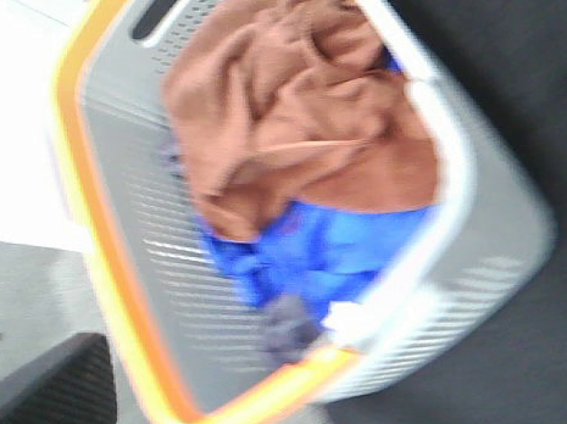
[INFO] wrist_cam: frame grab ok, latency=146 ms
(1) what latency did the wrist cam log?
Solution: 146 ms
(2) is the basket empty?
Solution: No, there's fabric inside it.
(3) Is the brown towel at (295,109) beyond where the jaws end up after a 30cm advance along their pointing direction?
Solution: Yes
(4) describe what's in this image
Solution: A tilted view of a light grey perforated laundry basket with an orange-looking rim section, holding a brown cloth on top of bright blue fabric and some darker pieces.
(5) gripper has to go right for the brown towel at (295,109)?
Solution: No
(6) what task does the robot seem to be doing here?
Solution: It looks like it's handling laundry in a basket.
